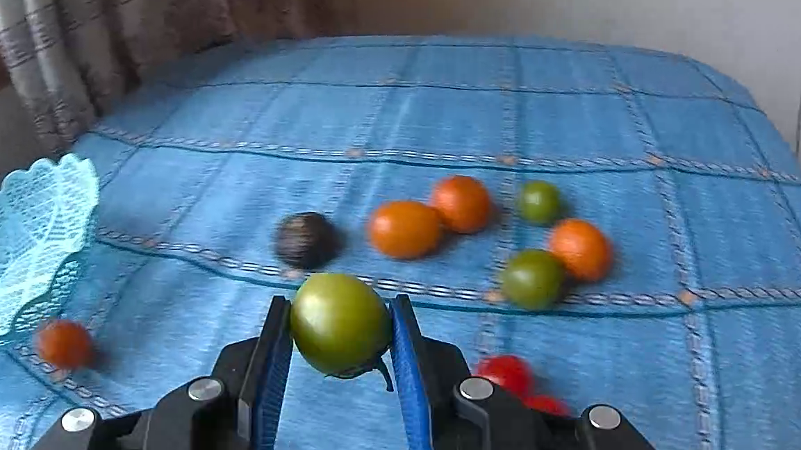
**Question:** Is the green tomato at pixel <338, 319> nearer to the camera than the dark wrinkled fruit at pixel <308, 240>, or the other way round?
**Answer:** Checking the dark wrinkled fruit at pixel <308, 240> against the green tomato at pixel <338, 319>, the one with less depth is the green tomato.

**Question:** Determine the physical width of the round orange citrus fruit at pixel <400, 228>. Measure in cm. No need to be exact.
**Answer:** The real width of the round orange citrus fruit at pixel <400, 228> is roughly 4 cm.

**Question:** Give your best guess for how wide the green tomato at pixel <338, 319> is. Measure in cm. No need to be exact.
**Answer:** The green tomato at pixel <338, 319> is approximately 3 cm in width.

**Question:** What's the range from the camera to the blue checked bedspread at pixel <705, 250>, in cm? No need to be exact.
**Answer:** The range from the camera to the blue checked bedspread at pixel <705, 250> is 20 cm.

